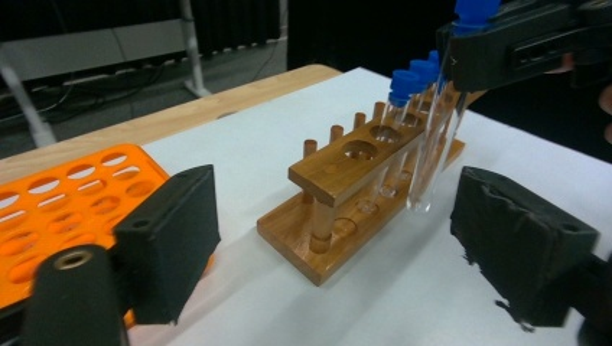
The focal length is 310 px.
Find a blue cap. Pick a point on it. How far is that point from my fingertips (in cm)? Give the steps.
Where the fingertips would meet: pixel (332, 194), depth ≈ 11.4 cm
Blue cap: pixel (404, 82), depth ≈ 19.3 cm
Forward = object depth - fingertip depth = 19.3 - 11.4 = 7.9 cm
Right of the fingertips ≈ 5.1 cm
Down from the fingertips ≈ -6.4 cm
Straight-line distance = sqrt(forward^2 + right^2 + down^2) = sqrt(7.9^2 + 5.1^2 + (-6.4)^2) = 11.4 cm
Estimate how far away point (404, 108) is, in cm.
20.7
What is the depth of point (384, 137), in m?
0.222
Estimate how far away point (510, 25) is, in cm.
11.9
